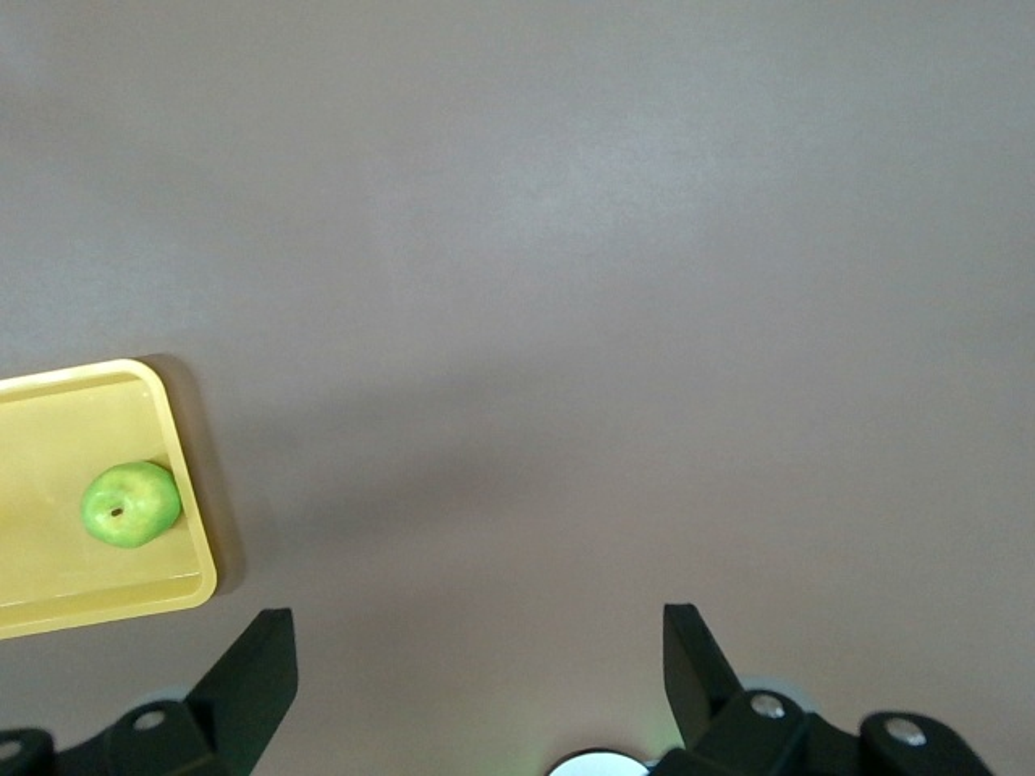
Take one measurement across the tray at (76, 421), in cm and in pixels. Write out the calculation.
Actual size ≈ 26.2 cm
Opposite edges: (68, 369), (110, 620)
Apparent size = √((110 − 68)² + (620 − 369)²) = 254 px
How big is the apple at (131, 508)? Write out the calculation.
Actual size ≈ 7.8 cm
Opposite edges: (111, 467), (148, 541)
Apparent size = √((148 − 111)² + (541 − 467)²) = 83 px
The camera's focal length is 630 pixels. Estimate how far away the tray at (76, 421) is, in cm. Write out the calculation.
Depth = focal length × actual size / apparent size = 630 × 26.2 / 254 = 65.0 cm
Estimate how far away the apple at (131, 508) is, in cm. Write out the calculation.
Depth = focal length × actual size / apparent size = 630 × 7.8 / 83 = 59.2 cm
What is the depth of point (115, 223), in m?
0.60
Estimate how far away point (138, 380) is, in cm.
61.8
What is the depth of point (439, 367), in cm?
62.1
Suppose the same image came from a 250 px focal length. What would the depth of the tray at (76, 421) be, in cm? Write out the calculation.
Depth = focal length × actual size / apparent size = 250 × 26.2 / 254 = 25.8 cm
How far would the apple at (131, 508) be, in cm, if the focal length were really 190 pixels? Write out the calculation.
Depth = focal length × actual size / apparent size = 190 × 7.8 / 83 = 17.9 cm
